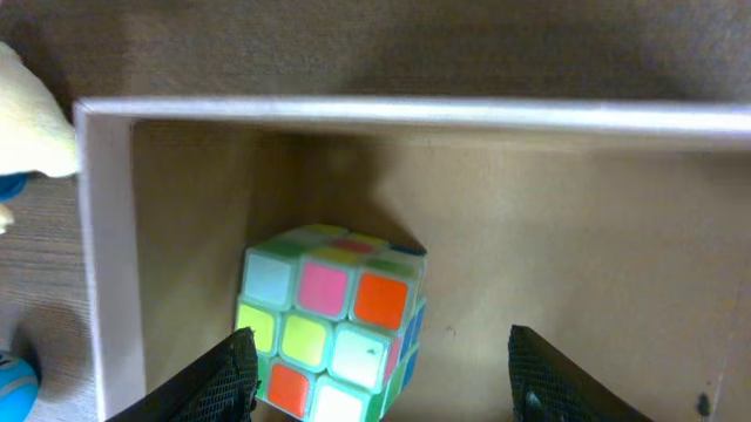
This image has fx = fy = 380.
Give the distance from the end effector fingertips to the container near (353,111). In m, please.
0.058 m
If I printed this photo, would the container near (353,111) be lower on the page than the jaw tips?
no
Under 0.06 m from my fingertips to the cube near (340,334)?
yes
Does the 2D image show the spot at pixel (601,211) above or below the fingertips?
above
